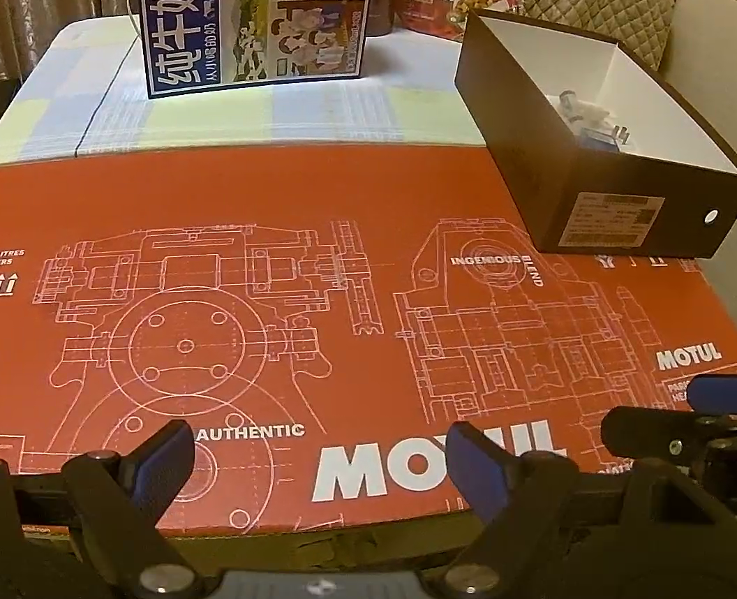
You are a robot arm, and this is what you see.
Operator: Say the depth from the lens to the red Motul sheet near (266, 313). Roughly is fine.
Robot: 379 mm
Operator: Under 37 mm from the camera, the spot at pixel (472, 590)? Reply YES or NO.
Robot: NO
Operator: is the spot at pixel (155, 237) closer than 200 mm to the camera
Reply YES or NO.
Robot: NO
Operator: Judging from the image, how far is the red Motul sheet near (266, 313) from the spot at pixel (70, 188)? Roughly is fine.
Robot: 261 mm
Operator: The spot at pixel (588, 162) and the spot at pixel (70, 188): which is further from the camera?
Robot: the spot at pixel (70, 188)
